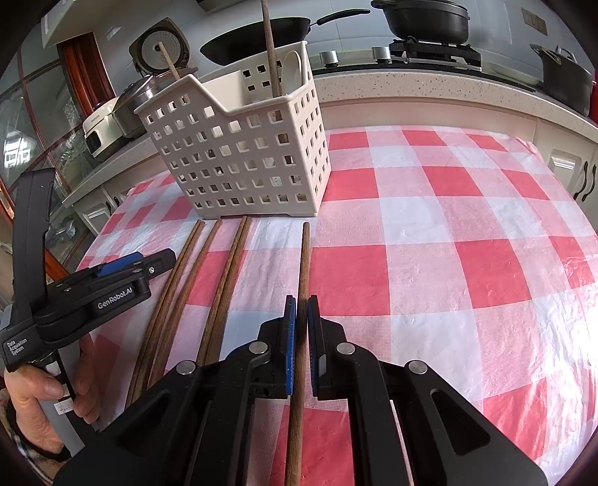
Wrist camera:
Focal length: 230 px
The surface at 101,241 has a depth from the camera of 321 mm.
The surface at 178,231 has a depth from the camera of 253 mm.
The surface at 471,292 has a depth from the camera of 121 mm.
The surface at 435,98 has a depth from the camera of 256 mm.
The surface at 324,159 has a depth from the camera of 214 mm.
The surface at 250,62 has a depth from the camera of 167 mm.
